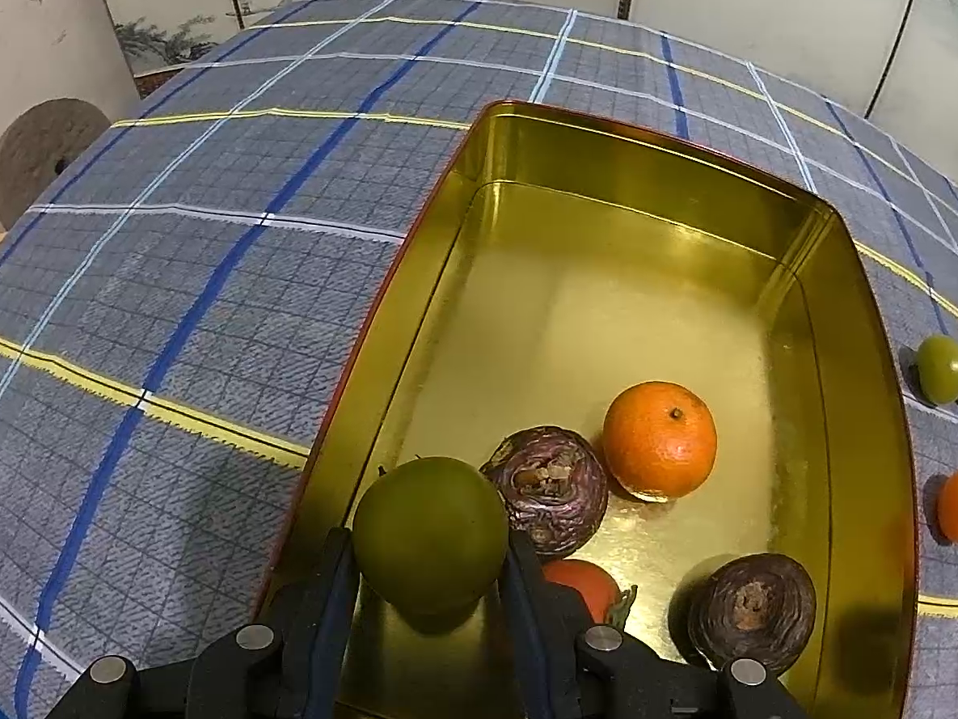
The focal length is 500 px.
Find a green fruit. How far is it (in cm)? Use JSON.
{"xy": [430, 532], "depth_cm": 9.9}
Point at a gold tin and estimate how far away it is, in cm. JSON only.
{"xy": [625, 156], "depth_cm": 19.0}
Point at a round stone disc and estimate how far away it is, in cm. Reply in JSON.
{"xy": [44, 149], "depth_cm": 94.8}
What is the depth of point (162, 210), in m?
0.240
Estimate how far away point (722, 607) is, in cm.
11.6
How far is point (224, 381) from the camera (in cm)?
18.1
